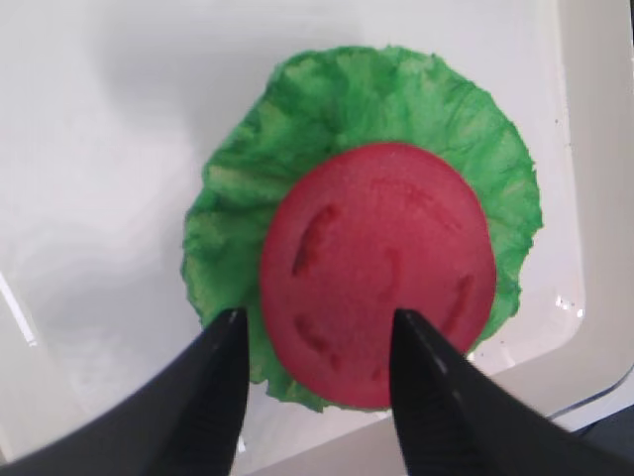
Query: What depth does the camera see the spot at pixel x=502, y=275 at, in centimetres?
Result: About 17.4 cm
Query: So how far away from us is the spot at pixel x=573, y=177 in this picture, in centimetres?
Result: About 20.1 cm
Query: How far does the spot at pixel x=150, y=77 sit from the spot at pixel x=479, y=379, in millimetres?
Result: About 125 mm
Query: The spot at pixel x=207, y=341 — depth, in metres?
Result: About 0.097 m
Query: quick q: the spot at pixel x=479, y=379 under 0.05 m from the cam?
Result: No
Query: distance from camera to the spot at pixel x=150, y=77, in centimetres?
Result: About 15.0 cm
